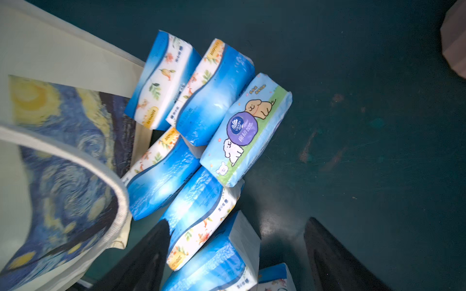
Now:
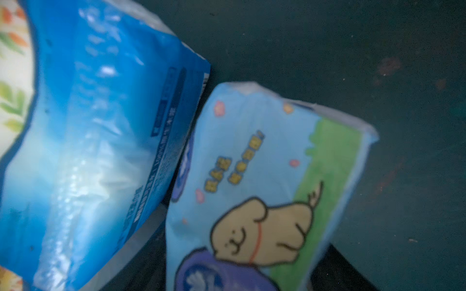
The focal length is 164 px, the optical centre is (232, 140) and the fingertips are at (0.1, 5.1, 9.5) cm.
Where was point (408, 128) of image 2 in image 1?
[348, 130]
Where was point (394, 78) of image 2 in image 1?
[340, 104]
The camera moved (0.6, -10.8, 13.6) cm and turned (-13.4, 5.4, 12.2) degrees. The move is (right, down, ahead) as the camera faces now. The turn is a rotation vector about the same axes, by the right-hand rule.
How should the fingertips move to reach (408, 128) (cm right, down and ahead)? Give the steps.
In image 1: (348, 130)
Lens distortion: small
With the camera's turn undone = (348, 130) rotated by (13.4, -5.4, -12.2) degrees = (324, 69)
Disparity in x = 324 - 408 = -84 px
Pixels from centre = 324 - 232 = 92 px
Depth = (focal length * move right - pixels from centre * move ahead) / disparity = (164 * 0.6 - 92 * 13.6) / (-84) = (98.4 - 1251.2) / (-84) = -1152.8 / (-84) = 13.7 cm
Right of the camera = (x - centre x) * depth / focal length = (408 - 232) * 13.7 / 164 = 14.7 cm
Down from the camera = (y - centre y) * depth / focal length = (128 - 140) * 13.7 / 164 = -1.0 cm
Offset = (right, down, depth) - fingertips = (14.7, -1.0, 13.7) - (0.1, 5.1, 9.5) = (14.6, -6.1, 4.2) cm
Would closing now pinch that exact spot? no
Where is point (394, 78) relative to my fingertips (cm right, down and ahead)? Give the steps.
In image 1: (340, 104)
Lens distortion: small
With the camera's turn undone = (340, 104) rotated by (13.4, -5.4, -12.2) degrees = (314, 42)
Disparity in x = 314 - 394 = -80 px
Pixels from centre = 314 - 232 = 82 px
Depth = (focal length * move right - pixels from centre * move ahead) / disparity = (164 * 0.6 - 82 * 13.6) / (-80) = (98.4 - 1115.2) / (-80) = -1016.8 / (-80) = 12.7 cm
Right of the camera: about 12.7 cm
Down from the camera: about -4.5 cm
Offset = (right, down, depth) - fingertips = (12.7, -4.5, 12.7) - (0.1, 5.1, 9.5) = (12.6, -9.6, 3.2) cm
Would closing now pinch that exact spot? no
